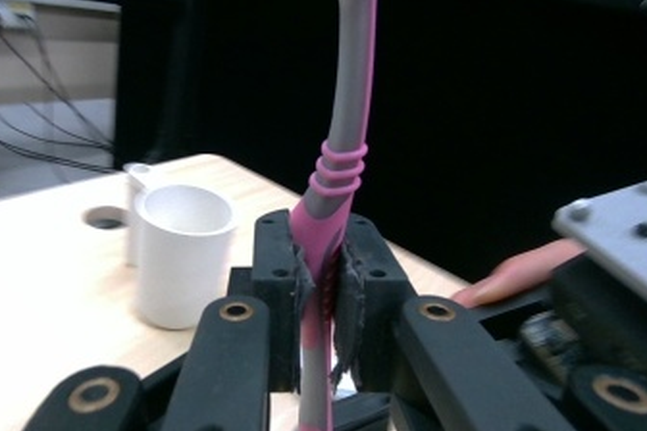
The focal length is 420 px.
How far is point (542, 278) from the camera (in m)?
0.16
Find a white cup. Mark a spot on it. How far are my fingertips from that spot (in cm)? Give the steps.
Where the fingertips would meet: at (315, 239), depth: about 11.2 cm
White cup: at (185, 218), depth: about 35.3 cm
Ahead = object depth - fingertip depth = 35.3 - 11.2 = 24.1 cm
Right of the fingertips: about -8.6 cm
Down from the fingertips: about -0.3 cm
Distance = sqrt(ahead^2 + right^2 + down^2) = sqrt(24.1^2 + (-8.6)^2 + (-0.3)^2) = 25.6 cm
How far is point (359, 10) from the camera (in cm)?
7.3
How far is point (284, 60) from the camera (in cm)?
101.9
